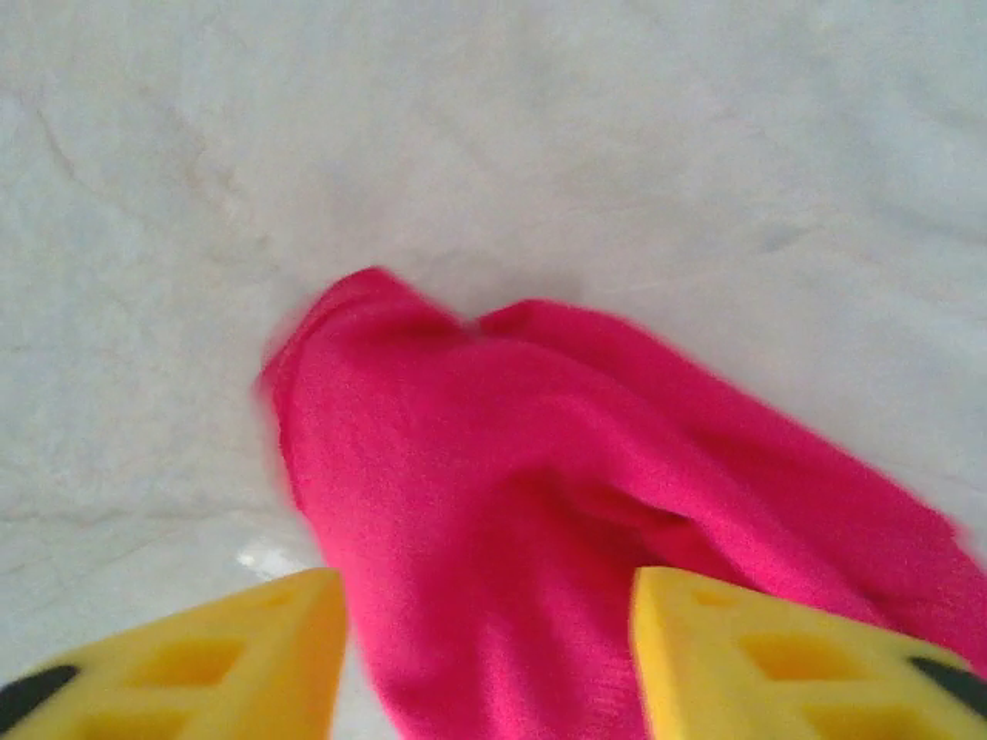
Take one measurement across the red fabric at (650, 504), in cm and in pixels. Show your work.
Actual size ≈ 16.0 cm
Opposite edges: (296, 504), (919, 504)
Apparent size = 919 - 296 = 623 px
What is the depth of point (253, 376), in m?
0.17
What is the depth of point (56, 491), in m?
0.17
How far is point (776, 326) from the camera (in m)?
0.15
